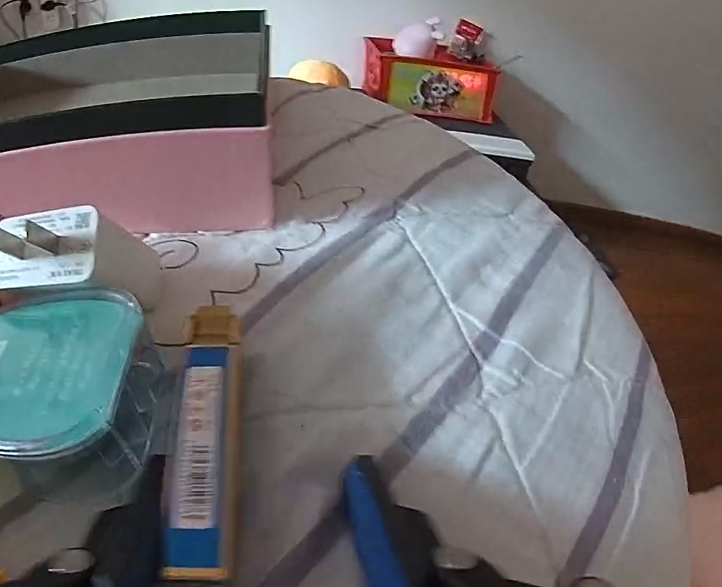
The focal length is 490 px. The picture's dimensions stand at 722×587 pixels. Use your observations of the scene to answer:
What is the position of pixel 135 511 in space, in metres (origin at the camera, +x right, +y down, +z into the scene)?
(-0.043, 0.043, 0.081)

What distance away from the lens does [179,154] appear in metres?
0.17

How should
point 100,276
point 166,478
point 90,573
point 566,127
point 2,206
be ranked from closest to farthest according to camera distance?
1. point 90,573
2. point 166,478
3. point 100,276
4. point 2,206
5. point 566,127

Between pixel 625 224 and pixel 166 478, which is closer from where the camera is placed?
pixel 166 478

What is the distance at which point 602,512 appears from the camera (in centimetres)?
11.8

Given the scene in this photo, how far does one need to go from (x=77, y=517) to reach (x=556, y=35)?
1.63m

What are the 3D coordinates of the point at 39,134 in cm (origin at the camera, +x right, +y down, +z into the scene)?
(-12.1, -6.7, 15.3)

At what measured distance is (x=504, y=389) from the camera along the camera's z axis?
0.15 m

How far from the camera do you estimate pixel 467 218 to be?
219mm

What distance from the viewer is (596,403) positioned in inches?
5.82

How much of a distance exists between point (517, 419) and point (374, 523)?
2.60 inches

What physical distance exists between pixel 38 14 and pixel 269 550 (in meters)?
1.48

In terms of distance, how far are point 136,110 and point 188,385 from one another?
111mm

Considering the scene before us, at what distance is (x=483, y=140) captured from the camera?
45.00 inches

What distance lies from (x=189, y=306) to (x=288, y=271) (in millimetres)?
39

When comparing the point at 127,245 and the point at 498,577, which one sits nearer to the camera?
the point at 498,577

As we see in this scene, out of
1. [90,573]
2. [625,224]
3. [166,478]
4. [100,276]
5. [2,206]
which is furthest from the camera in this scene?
[625,224]

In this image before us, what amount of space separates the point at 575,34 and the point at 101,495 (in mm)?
1655

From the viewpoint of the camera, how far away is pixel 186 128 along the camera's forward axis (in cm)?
16.6

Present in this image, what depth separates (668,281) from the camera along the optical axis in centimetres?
159.1

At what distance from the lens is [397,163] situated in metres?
0.25

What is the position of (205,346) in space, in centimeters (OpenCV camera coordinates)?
(-4.1, 1.4, 12.3)
